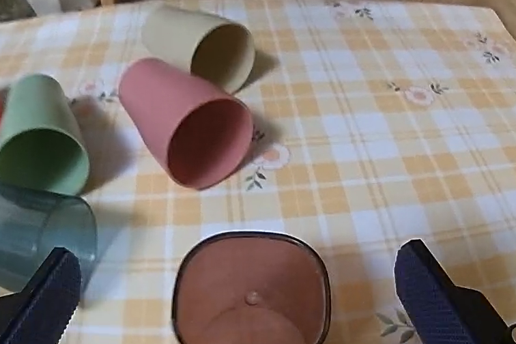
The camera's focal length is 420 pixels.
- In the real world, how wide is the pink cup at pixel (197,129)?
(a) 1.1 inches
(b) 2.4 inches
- b
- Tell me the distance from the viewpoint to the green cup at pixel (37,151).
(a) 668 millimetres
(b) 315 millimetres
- b
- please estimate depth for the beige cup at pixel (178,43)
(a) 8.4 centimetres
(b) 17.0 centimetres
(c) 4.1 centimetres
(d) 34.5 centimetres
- d
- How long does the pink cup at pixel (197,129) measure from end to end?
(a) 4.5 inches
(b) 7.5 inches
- a
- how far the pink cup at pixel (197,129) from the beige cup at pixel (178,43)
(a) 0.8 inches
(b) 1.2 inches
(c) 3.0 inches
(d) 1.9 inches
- c
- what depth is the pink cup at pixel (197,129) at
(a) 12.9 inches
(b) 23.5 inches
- a
